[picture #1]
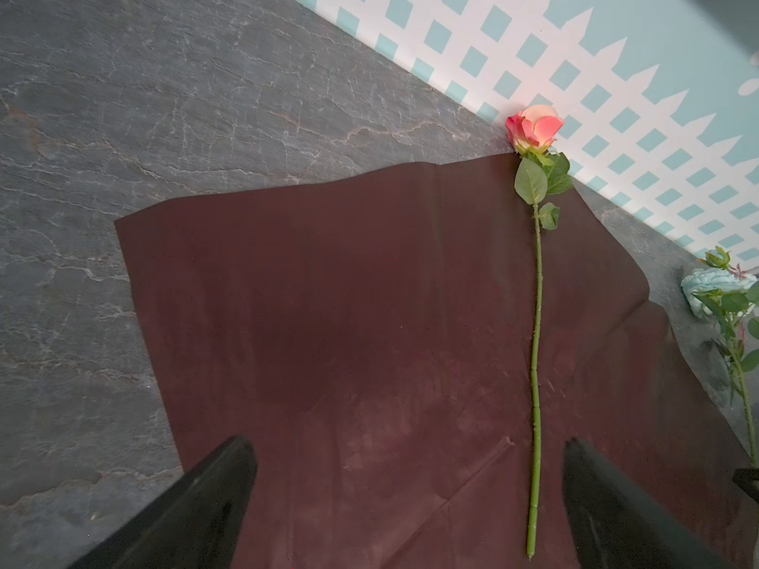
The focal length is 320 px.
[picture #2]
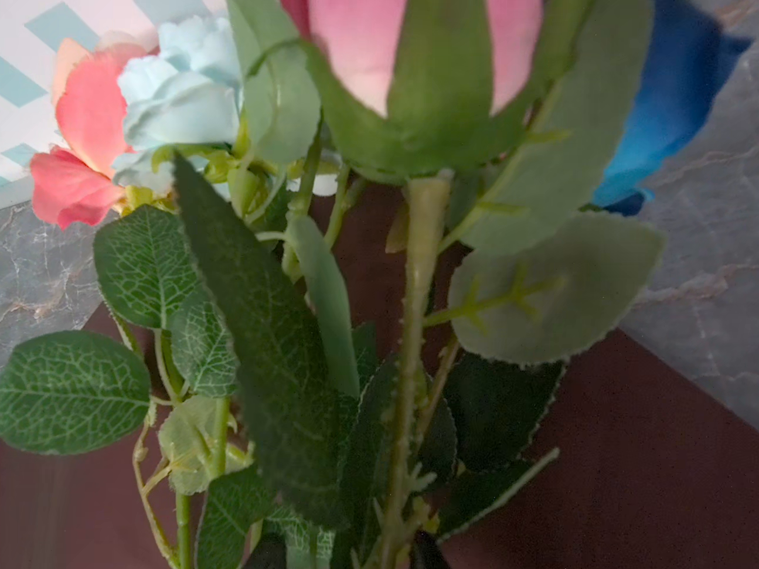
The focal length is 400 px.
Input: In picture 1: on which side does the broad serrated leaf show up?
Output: right
